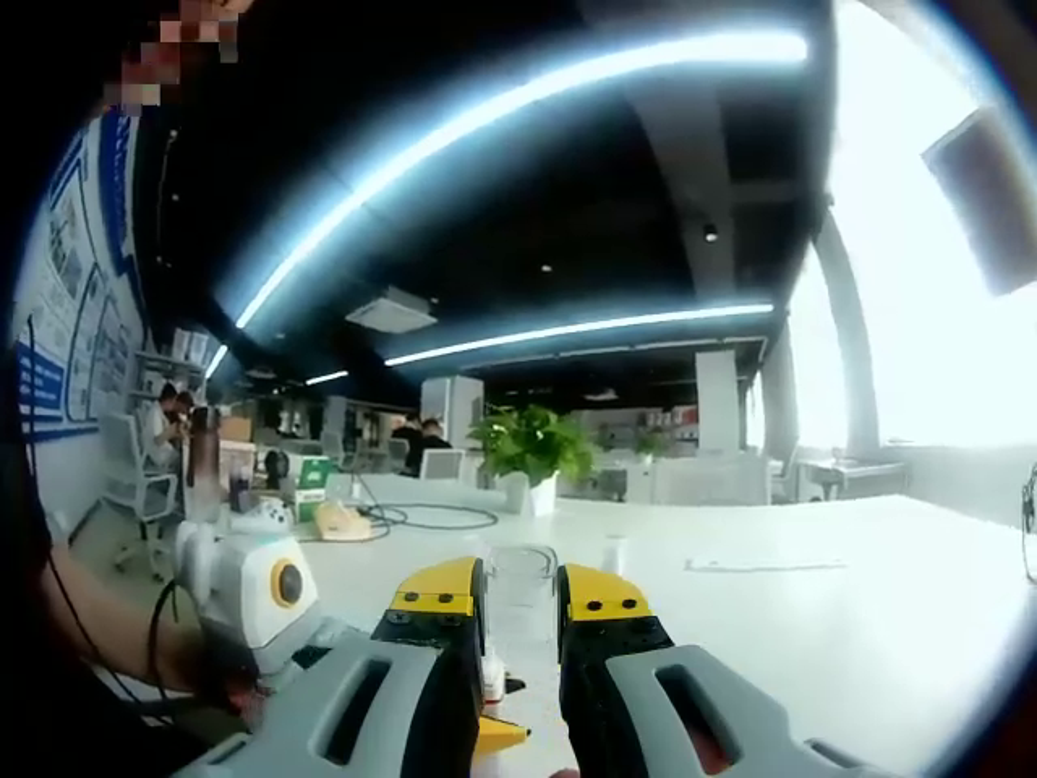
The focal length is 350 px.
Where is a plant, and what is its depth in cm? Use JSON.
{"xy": [535, 441], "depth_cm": 89.2}
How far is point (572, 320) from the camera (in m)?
3.975
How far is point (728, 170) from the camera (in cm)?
172.3
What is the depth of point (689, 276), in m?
3.019
